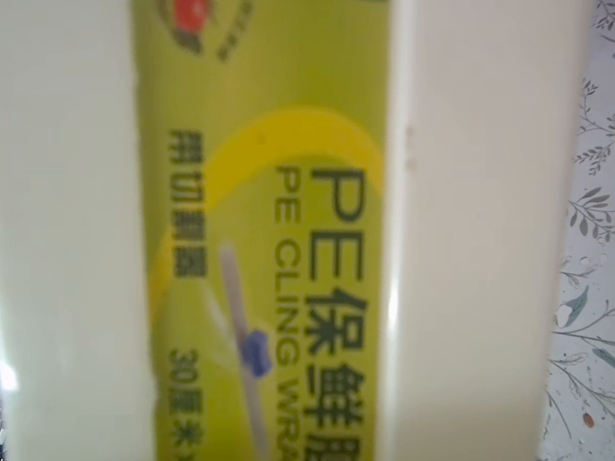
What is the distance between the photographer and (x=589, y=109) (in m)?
0.316

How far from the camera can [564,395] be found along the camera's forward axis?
0.251m

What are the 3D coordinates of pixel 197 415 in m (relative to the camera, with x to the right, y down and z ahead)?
(-0.016, 0.025, 0.051)

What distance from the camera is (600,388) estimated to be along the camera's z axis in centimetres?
23.7

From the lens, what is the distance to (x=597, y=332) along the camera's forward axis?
249 millimetres

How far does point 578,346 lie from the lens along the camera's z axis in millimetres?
255

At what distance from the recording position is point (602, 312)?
25.2 centimetres

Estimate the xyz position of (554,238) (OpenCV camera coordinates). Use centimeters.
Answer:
(3.5, 0.1, 4.9)

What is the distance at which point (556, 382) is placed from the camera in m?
0.259

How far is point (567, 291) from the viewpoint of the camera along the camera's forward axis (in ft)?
0.903

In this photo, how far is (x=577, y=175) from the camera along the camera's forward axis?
30.4cm
